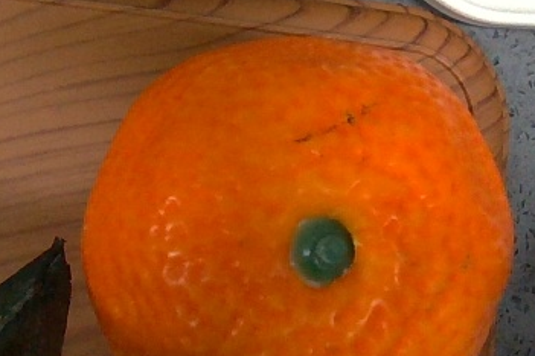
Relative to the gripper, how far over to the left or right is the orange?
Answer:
Left 0.006 meters.
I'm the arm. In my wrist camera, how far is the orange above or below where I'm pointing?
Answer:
Up 0.018 meters.
